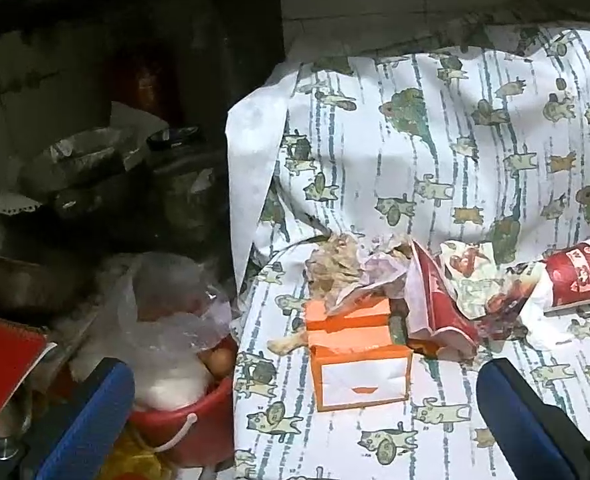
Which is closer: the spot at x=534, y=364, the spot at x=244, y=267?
the spot at x=534, y=364
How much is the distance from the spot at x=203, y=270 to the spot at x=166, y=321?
12.4 centimeters
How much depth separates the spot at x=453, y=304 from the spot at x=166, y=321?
15.2 centimeters
